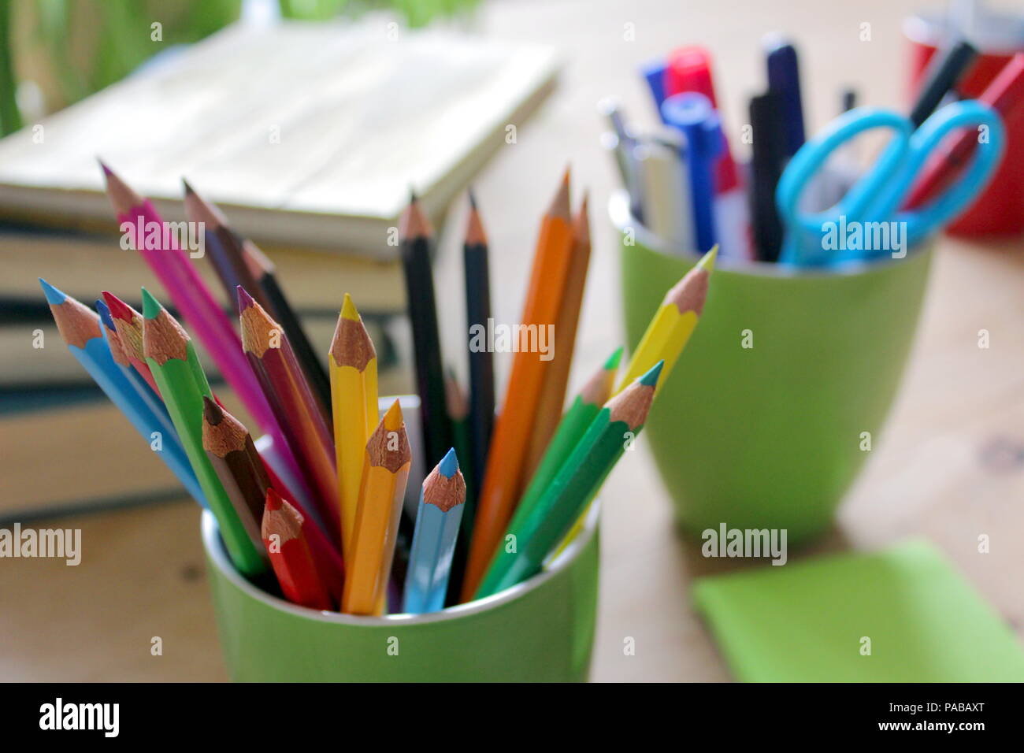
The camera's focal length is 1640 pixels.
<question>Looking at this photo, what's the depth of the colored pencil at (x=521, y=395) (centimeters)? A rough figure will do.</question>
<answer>37 cm.</answer>
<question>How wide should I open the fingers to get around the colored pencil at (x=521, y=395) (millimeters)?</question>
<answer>That'd be about 8 mm.</answer>
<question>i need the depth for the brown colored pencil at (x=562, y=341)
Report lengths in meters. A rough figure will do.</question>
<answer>0.37 m or so.</answer>
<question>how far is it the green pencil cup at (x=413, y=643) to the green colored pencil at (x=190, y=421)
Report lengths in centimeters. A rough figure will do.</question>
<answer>Looks like 7 cm.</answer>
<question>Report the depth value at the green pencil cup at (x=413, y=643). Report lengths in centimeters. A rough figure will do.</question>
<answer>34 cm from the camera.</answer>
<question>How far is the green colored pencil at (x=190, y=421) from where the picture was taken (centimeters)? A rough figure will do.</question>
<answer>Maybe 32 cm.</answer>
